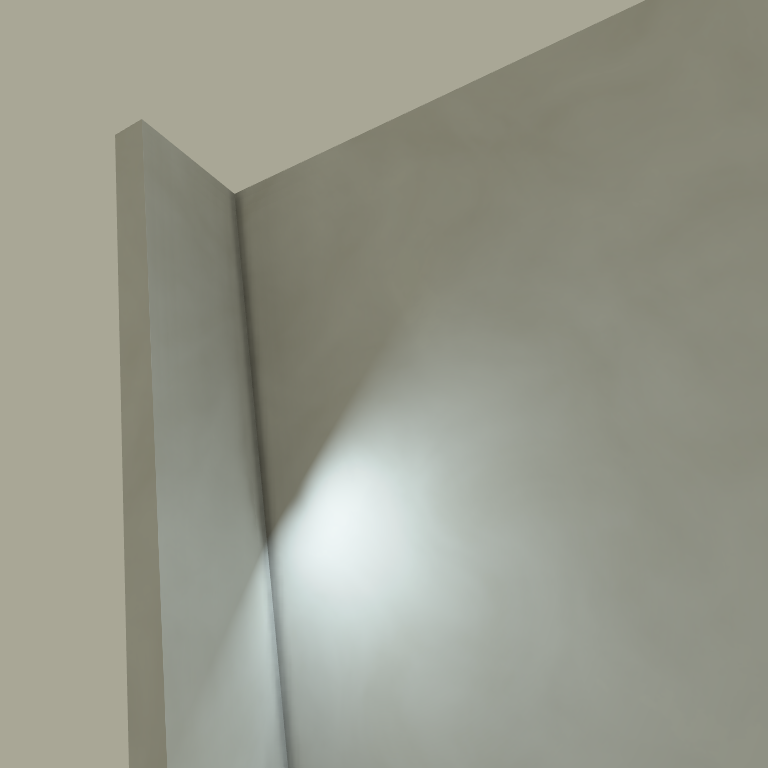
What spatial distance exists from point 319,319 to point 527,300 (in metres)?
0.569

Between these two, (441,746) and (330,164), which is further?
(330,164)

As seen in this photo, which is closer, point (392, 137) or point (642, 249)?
point (642, 249)

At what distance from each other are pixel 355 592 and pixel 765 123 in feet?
4.546

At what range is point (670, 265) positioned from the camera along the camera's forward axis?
36.34 inches

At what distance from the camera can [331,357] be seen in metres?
1.203

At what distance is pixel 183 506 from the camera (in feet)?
3.152

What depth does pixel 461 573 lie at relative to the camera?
3.236 ft

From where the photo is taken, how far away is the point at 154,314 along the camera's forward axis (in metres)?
1.010

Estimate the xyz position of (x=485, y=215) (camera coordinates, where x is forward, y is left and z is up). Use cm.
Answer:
(109.7, -25.9, 43.0)

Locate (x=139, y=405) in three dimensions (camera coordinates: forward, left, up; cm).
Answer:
(96.3, 54.8, -4.8)

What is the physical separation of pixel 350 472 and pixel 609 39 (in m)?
1.250

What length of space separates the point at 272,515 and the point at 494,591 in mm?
614

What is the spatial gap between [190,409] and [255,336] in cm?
34.9

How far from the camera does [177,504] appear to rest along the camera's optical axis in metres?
0.947

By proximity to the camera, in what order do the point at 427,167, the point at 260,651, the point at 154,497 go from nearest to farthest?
1. the point at 154,497
2. the point at 260,651
3. the point at 427,167

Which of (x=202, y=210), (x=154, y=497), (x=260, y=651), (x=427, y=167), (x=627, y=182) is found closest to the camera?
(x=154, y=497)

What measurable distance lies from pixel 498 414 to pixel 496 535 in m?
0.274

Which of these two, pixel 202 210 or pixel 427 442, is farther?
pixel 202 210

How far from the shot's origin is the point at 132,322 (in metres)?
1.014

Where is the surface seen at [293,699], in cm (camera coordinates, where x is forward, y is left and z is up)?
(109.1, 23.0, -80.1)

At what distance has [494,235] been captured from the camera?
108.0 cm

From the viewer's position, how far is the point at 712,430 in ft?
2.792
